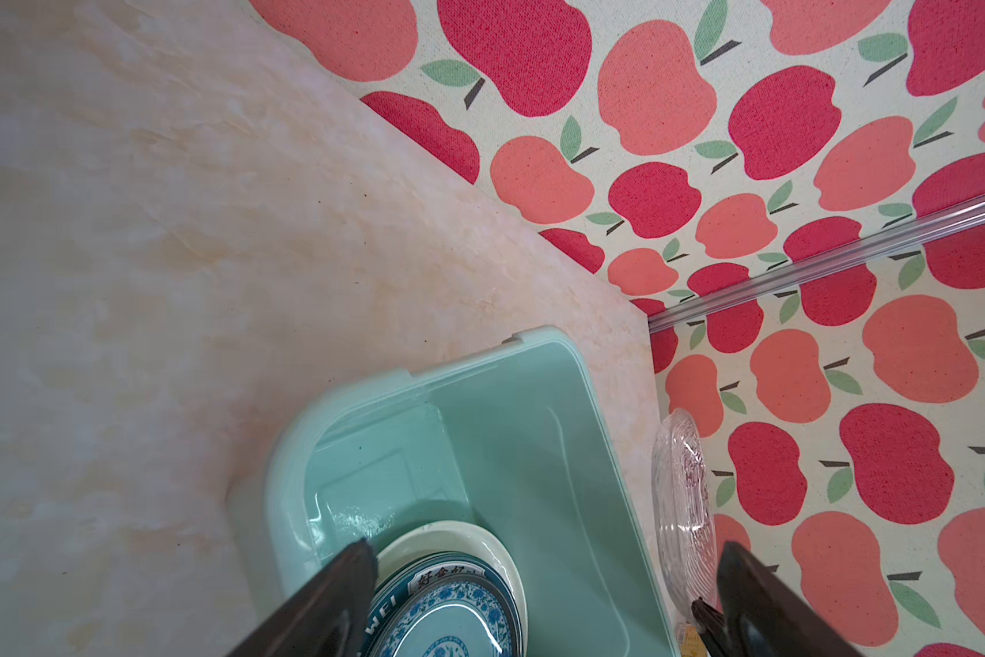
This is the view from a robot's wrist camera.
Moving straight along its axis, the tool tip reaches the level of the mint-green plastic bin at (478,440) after 26.5 cm.
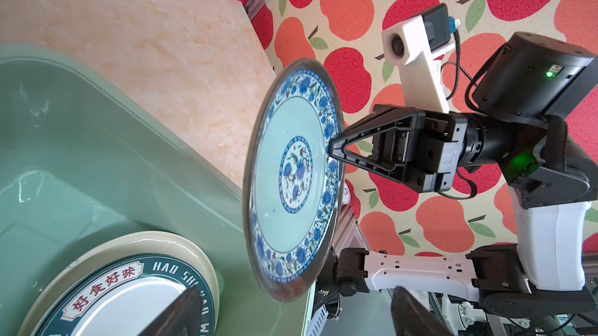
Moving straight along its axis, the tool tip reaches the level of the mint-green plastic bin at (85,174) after 17.7 cm.
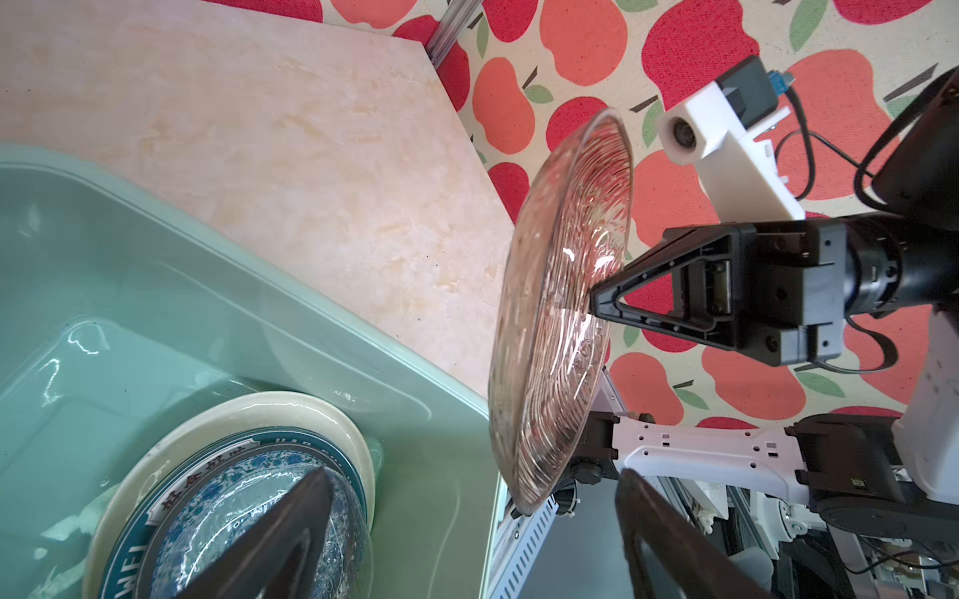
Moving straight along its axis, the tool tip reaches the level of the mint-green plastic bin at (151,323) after 18.3 cm.
